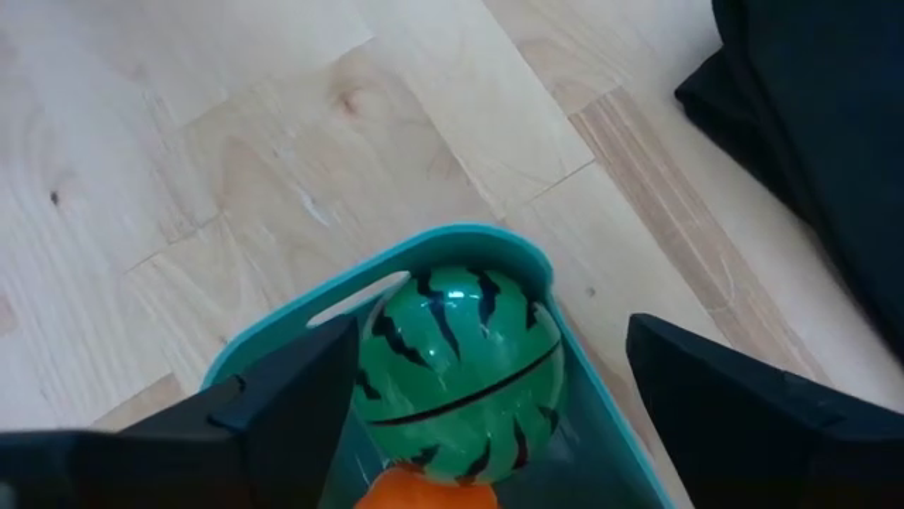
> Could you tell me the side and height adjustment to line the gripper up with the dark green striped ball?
0.9 centimetres left and 0.3 centimetres down in the gripper frame.
